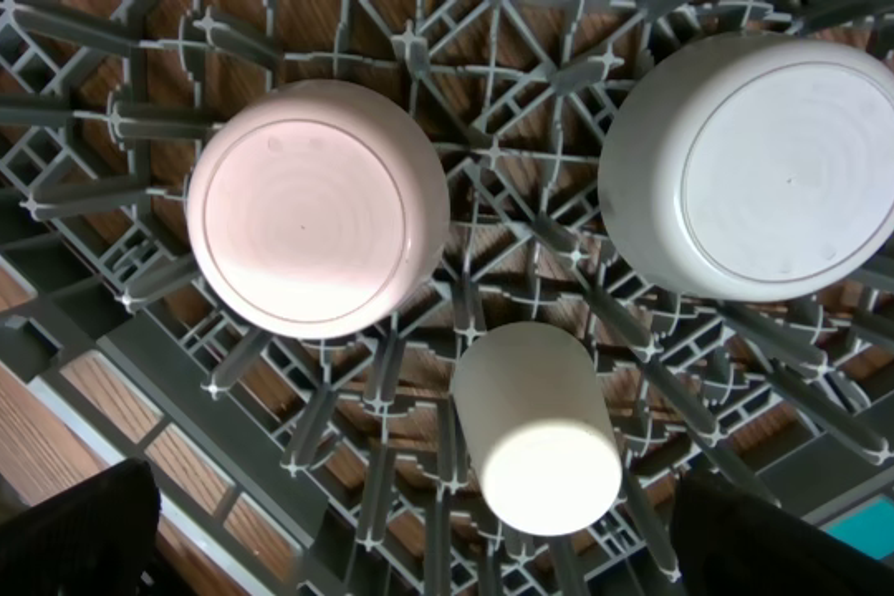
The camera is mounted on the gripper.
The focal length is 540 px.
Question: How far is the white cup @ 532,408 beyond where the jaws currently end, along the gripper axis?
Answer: 4.1 inches.

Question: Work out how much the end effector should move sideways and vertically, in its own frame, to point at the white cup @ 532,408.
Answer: Right 1.9 inches, down 2.4 inches.

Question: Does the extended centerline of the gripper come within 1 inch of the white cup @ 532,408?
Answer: No.

